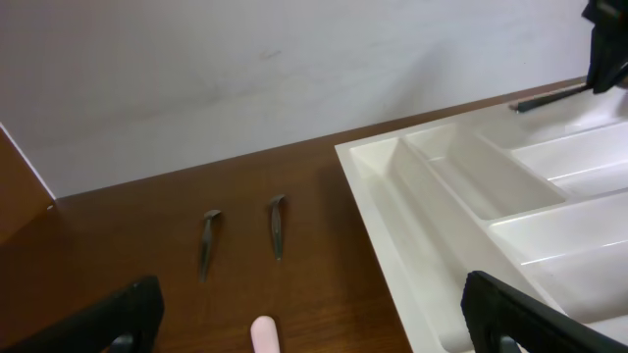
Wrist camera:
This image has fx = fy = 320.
Operator: How far does the spot at <578, 217> lie from the point of view of this shot? Answer in cm.
Robot: The distance from the camera to the spot at <578, 217> is 27cm.
Operator: Length of the straight line joining the spot at <78, 134> and the spot at <563, 229>? Answer in cm.
Robot: Taking depth into account, the spot at <78, 134> and the spot at <563, 229> are 76cm apart.
Operator: How much more remote from the camera is the spot at <78, 134> than the spot at <563, 229>? Answer in cm.
Robot: The depth of the spot at <78, 134> exceeds that of the spot at <563, 229> by 33cm.
Operator: From the camera, how far is the spot at <22, 292>? Answer in cm.
Robot: From where the picture was taken, the spot at <22, 292> is about 41cm away.
Operator: Need depth of the spot at <142, 53> from the camera. Answer in cm.
Robot: The spot at <142, 53> lies at roughly 55cm from the camera.
Operator: From the camera's point of view, is the spot at <186, 72> more than 82cm away?
Robot: no
Operator: Report the point-to-point distance between the spot at <142, 53> and the spot at <22, 292>. Answer in cm.
Robot: The actual distance between the spot at <142, 53> and the spot at <22, 292> is close to 40cm.
Operator: I'd like the distance from the camera to the spot at <416, 275>. Answer in cm.
Robot: Judging by eye, the spot at <416, 275> is 30cm from the camera.
